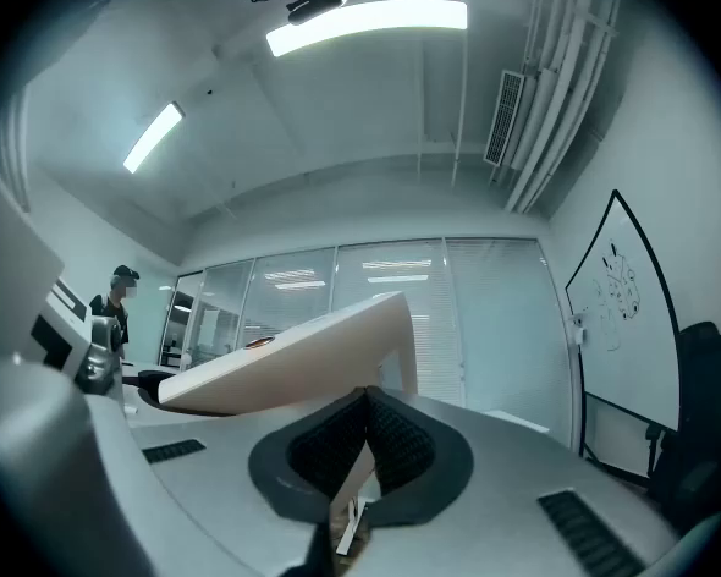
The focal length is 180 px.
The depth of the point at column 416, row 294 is 1.53 m.
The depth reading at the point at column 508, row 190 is 1.76 m.
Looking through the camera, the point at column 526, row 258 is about 1.42 m away.
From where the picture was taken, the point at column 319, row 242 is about 1.95 m away.
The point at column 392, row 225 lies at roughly 1.85 m from the camera.
